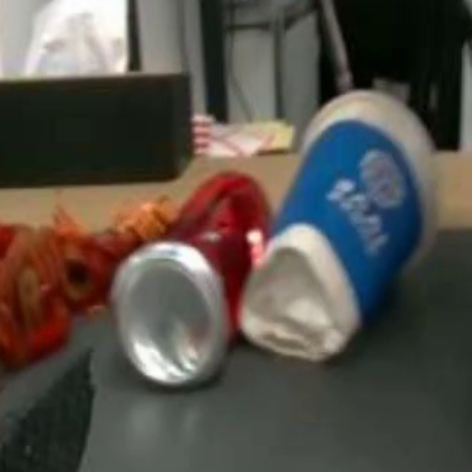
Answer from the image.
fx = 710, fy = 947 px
From the camera, how far is the lid located at (168, 294)? Reply in plain English.
The camera is 34.0 cm from the lid located at (168, 294).
Width across the lid located at (168, 294), please. Reply in plain English.
The lid located at (168, 294): about 5.4 cm.
